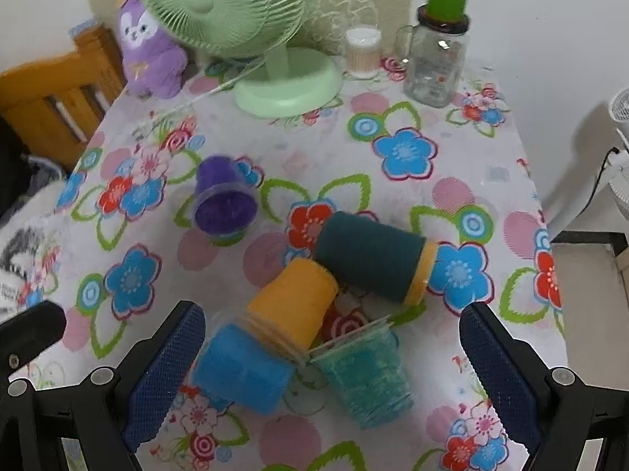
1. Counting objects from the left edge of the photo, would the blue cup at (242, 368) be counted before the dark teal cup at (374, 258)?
yes
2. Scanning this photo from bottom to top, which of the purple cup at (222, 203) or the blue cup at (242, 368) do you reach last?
the purple cup
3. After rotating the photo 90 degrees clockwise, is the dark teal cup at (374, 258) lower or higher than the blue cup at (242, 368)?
lower
